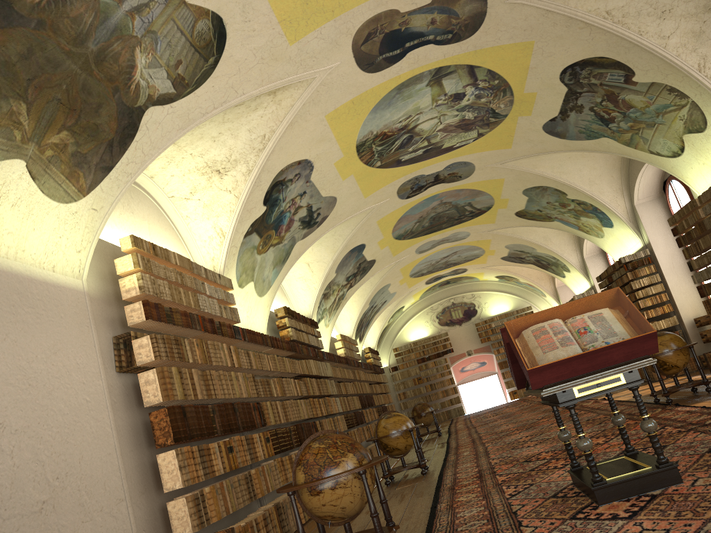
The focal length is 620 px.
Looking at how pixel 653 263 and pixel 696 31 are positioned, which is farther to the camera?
pixel 653 263

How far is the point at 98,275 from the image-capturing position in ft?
28.5

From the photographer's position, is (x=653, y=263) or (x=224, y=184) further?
(x=653, y=263)

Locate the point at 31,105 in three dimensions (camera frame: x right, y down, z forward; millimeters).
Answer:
(-3503, -1879, 6658)

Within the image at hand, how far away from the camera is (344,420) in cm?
1904

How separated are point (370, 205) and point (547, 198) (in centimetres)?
657

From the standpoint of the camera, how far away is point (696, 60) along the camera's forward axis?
11.4 meters

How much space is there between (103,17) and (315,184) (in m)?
7.77

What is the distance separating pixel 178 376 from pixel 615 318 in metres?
5.72

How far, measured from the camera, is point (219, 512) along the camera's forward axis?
848cm

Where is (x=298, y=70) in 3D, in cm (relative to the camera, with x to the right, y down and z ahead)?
(-95, -347, 1026)

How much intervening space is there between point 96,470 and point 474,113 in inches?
442

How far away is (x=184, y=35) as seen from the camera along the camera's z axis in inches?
314

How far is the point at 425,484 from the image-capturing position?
444 inches

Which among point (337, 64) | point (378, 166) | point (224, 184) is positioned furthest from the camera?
point (378, 166)

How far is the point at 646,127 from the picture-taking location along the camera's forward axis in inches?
549

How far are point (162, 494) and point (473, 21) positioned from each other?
9.20 metres

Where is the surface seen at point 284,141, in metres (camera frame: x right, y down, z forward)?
(-1.37, -2.65, 11.85)

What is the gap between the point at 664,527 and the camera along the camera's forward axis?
463cm

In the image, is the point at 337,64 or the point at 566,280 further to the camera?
the point at 566,280

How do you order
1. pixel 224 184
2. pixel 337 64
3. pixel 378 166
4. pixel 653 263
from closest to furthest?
1. pixel 337 64
2. pixel 224 184
3. pixel 378 166
4. pixel 653 263

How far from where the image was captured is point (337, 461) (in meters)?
6.40

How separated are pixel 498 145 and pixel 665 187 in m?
5.84
